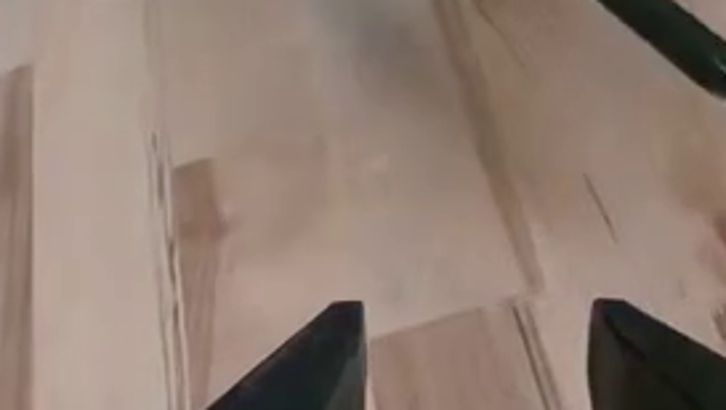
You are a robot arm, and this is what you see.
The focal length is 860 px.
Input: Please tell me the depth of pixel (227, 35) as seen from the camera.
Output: The camera is 25.2 cm from pixel (227, 35).
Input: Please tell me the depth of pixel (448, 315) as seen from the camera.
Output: The camera is 19.6 cm from pixel (448, 315).
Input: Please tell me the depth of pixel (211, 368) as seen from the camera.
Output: The camera is 21.0 cm from pixel (211, 368).
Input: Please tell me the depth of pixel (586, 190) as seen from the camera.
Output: The camera is 19.7 cm from pixel (586, 190).
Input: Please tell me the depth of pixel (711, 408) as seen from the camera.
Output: The camera is 7.3 cm from pixel (711, 408).
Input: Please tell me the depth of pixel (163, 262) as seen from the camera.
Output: The camera is 22.7 cm from pixel (163, 262).
